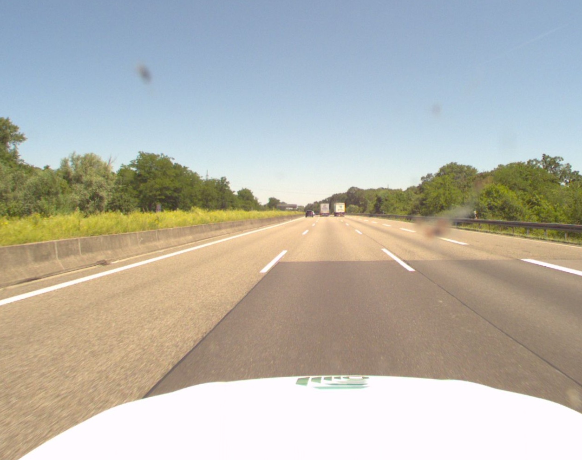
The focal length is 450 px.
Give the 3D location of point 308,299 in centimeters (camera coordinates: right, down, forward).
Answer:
(32, 115, 765)

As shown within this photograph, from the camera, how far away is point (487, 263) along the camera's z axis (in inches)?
476

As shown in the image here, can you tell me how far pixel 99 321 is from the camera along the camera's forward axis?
6.68 m

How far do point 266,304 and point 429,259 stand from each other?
7.55 meters

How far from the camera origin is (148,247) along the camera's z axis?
699 inches

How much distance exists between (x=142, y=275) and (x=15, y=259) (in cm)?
271

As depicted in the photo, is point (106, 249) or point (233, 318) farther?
point (106, 249)

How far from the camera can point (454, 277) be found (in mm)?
9681

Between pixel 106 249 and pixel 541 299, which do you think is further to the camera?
pixel 106 249

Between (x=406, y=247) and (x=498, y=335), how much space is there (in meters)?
12.5

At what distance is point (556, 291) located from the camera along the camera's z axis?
7793mm

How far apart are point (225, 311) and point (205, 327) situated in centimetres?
98

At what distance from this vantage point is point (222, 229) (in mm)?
30230

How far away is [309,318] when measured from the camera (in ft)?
21.1

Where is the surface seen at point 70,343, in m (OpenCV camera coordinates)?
(-2.54, 1.29, 5.55)

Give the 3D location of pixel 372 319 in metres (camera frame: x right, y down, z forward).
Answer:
(1.15, 1.22, 6.27)

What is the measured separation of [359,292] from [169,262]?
298 inches

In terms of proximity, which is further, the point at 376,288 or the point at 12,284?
the point at 12,284

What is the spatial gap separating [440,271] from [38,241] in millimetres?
10133

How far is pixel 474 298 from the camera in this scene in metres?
7.45

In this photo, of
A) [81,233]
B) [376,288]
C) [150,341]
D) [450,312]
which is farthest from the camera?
[81,233]

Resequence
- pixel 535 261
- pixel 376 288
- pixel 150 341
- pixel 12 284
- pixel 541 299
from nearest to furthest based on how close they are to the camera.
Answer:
1. pixel 150 341
2. pixel 541 299
3. pixel 376 288
4. pixel 12 284
5. pixel 535 261

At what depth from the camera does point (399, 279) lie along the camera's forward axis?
384 inches
